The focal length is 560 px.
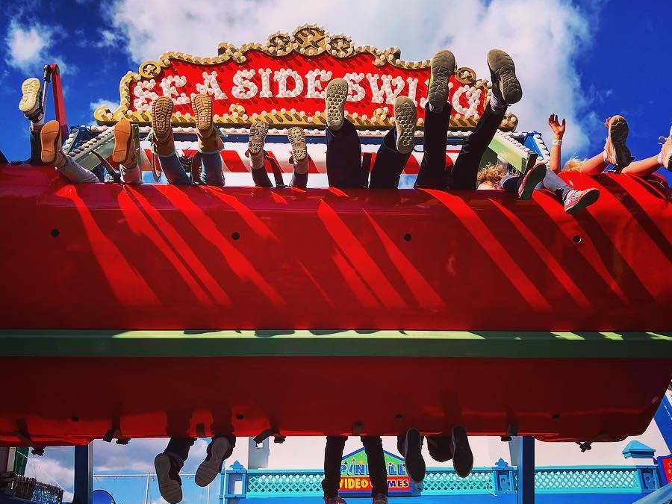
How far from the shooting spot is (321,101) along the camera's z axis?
22.4 feet

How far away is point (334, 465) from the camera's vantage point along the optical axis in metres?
5.07

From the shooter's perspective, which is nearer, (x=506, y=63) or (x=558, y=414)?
(x=506, y=63)

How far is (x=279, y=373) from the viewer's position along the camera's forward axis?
142 inches

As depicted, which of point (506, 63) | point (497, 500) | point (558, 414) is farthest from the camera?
point (497, 500)

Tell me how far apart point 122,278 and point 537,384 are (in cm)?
275

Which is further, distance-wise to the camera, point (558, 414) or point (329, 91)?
point (558, 414)

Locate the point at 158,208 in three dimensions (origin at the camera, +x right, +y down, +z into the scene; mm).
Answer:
(-1096, -268, 3457)

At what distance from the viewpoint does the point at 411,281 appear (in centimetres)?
348

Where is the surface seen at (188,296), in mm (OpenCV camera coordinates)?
(-888, 265, 3368)

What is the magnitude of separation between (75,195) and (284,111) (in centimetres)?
365

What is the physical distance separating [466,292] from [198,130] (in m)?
1.94

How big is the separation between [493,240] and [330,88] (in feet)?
4.49

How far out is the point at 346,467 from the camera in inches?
494

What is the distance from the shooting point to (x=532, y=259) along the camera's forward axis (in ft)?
11.5

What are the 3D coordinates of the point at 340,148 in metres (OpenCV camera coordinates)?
(0.03, -0.66, 3.58)

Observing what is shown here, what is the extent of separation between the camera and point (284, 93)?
22.3ft

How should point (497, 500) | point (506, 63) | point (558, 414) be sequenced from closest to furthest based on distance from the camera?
1. point (506, 63)
2. point (558, 414)
3. point (497, 500)

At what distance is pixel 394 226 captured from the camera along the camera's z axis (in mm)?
3505

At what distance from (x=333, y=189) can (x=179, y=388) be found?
163 cm

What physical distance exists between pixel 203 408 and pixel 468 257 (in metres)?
1.99

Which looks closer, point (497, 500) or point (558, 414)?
point (558, 414)

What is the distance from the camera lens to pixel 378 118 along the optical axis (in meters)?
6.82
